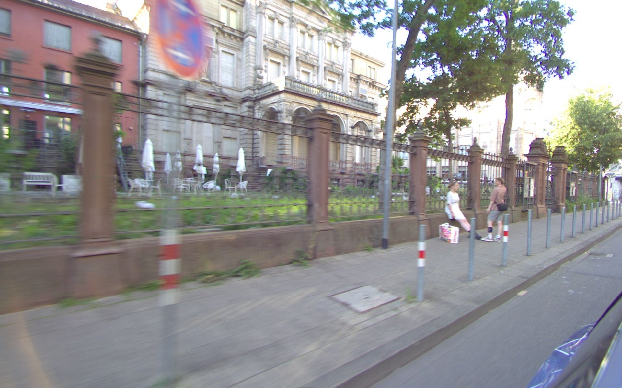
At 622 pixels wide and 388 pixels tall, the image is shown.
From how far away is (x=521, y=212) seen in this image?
1287 cm

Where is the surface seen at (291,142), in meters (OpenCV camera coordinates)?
(-0.26, -0.76, 5.34)

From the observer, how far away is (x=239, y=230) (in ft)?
15.3

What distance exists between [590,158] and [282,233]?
32285 millimetres

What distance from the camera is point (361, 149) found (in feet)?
21.7

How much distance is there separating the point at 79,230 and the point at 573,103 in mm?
32957

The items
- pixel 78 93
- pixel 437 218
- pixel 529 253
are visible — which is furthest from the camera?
pixel 437 218

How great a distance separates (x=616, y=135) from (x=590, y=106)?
9.50 feet

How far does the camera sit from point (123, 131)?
18.6 metres

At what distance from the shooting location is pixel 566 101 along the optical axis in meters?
26.5

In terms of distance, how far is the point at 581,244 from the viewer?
8.29m

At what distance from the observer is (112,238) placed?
4.42 m

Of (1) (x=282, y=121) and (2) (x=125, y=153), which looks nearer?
(1) (x=282, y=121)

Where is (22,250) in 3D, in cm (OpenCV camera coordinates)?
(-274, 56, 310)

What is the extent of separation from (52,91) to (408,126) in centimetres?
1189

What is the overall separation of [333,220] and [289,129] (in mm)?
2266

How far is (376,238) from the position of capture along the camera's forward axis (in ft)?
22.0

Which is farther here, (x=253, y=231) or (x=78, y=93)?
(x=253, y=231)

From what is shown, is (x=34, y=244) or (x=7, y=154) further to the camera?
(x=7, y=154)

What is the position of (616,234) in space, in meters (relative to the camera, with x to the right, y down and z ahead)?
(10.90, 1.49, 11.31)

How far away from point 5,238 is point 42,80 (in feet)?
6.17

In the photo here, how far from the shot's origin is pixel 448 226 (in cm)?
788

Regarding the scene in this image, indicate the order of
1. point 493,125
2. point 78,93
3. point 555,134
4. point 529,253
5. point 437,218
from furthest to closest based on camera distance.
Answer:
point 493,125 > point 555,134 > point 437,218 > point 529,253 > point 78,93
